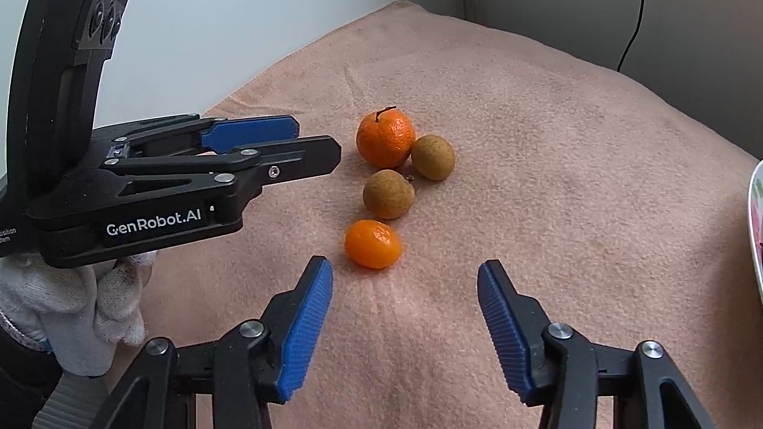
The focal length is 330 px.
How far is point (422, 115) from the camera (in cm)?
23.5
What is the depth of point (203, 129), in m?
0.160
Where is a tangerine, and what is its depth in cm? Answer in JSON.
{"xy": [373, 245], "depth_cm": 15.8}
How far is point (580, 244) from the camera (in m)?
0.153
